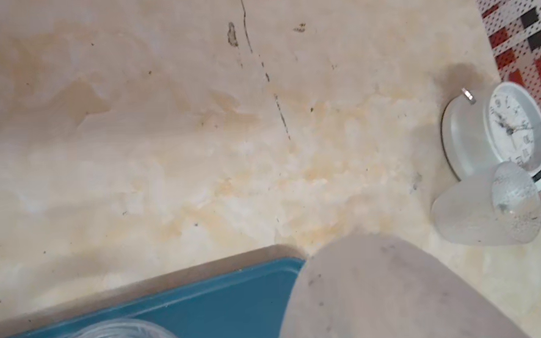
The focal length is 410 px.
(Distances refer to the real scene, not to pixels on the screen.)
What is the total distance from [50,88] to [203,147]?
0.381ft

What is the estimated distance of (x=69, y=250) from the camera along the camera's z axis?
0.276m

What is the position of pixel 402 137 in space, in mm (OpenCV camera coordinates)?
(143, -29, 449)

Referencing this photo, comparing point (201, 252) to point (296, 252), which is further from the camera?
point (296, 252)

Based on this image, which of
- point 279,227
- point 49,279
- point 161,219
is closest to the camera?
point 49,279

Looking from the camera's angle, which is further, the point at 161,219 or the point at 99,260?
the point at 161,219

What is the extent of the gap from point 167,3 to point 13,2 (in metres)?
0.113

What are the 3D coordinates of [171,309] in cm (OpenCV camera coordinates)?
(-7.1, 9.6, 29.1)

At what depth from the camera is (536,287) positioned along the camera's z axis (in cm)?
48.8

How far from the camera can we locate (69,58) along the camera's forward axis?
0.312 meters

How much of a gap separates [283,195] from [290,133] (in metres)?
0.056

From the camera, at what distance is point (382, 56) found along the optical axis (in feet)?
1.530

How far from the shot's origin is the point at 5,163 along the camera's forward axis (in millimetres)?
273

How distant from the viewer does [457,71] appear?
522mm

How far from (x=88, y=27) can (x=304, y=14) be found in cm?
20.7

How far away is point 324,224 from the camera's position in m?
0.374

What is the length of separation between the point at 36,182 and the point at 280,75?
0.733 ft

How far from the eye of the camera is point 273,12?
411mm

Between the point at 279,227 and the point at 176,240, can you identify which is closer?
the point at 176,240

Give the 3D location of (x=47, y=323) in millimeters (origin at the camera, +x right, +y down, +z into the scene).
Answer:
(-144, 95, 258)

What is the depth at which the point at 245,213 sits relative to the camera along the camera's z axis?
34.2cm

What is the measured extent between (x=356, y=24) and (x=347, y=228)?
21.2 centimetres

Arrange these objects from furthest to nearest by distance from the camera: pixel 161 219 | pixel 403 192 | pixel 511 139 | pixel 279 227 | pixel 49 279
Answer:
pixel 511 139, pixel 403 192, pixel 279 227, pixel 161 219, pixel 49 279
